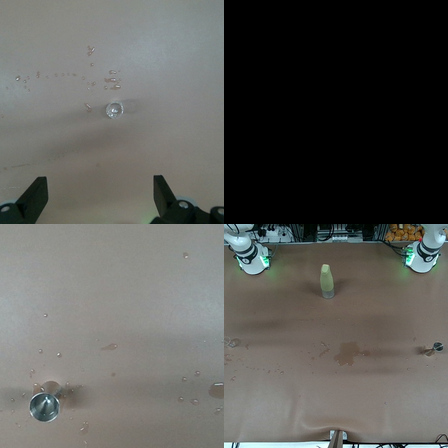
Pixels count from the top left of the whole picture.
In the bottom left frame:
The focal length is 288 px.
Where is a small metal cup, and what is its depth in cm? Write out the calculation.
Location: (44, 407)
Edges: (29, 407), (59, 407)
Apparent size = 59 - 29 = 30 px
Actual size ≈ 4.8 cm
Distance from the camera = focal length × actual size / apparent size = 288 × 4.8 / 30 = 46.1 cm
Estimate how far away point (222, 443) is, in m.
0.590
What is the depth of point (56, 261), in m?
0.528
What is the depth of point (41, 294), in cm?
53.7
